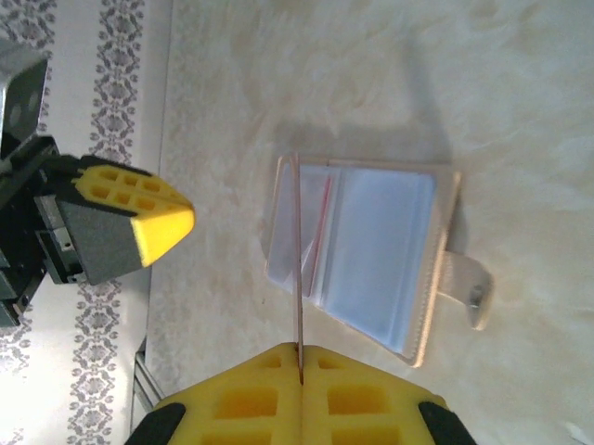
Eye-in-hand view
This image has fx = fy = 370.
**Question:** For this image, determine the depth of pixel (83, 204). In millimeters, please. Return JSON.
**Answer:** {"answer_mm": 183}

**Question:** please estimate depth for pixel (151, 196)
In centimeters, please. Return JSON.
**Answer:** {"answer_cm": 21.0}

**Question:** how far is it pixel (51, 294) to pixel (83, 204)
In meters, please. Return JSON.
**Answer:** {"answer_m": 0.540}

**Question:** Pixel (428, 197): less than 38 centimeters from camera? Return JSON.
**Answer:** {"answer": true}

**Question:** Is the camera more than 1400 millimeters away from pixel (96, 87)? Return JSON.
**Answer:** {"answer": false}

